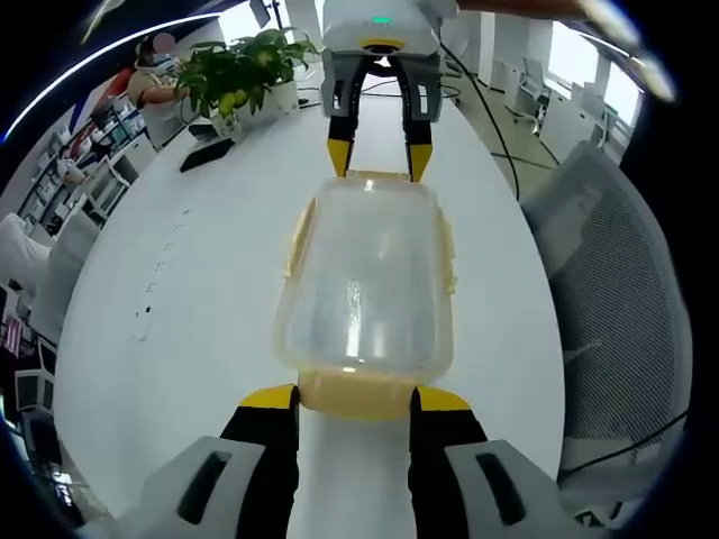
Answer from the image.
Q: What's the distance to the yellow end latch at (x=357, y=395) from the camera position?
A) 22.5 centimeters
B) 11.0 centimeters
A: B
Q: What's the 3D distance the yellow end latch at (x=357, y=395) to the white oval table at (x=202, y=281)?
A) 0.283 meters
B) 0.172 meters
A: A
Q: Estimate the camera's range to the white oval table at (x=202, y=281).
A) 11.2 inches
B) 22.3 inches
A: A
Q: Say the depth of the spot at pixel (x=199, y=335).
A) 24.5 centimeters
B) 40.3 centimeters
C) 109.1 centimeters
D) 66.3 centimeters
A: A
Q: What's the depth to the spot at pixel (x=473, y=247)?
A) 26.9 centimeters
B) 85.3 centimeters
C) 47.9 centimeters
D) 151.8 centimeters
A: A
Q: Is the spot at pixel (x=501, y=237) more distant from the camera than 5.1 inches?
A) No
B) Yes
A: B
